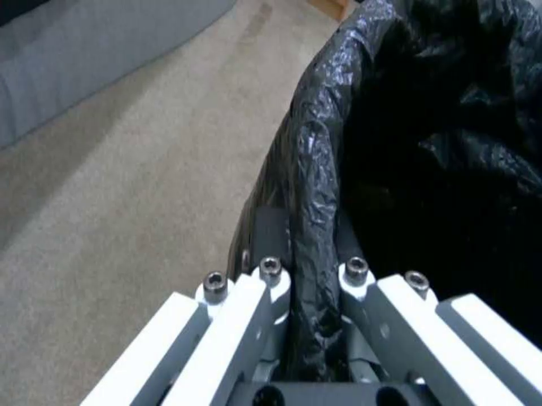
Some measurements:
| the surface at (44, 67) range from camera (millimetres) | 443 |
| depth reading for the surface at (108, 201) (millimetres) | 469 |
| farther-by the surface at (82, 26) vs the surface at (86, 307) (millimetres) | 83 |
